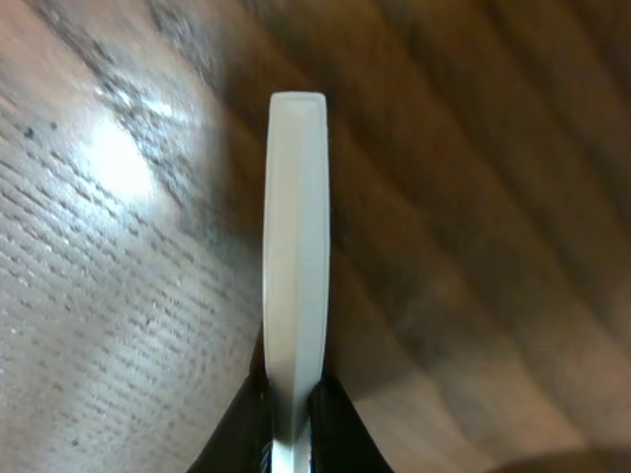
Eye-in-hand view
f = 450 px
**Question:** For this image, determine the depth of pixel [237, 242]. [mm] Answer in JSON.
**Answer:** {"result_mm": 79}

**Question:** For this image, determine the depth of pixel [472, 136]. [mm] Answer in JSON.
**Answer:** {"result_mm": 72}

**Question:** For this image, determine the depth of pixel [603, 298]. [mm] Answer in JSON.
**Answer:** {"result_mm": 89}

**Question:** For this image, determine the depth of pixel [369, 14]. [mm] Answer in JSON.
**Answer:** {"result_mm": 62}

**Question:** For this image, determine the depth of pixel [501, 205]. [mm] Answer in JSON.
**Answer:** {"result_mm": 78}

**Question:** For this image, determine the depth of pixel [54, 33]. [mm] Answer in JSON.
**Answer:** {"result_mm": 61}

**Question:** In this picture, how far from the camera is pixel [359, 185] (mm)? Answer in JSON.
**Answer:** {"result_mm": 75}

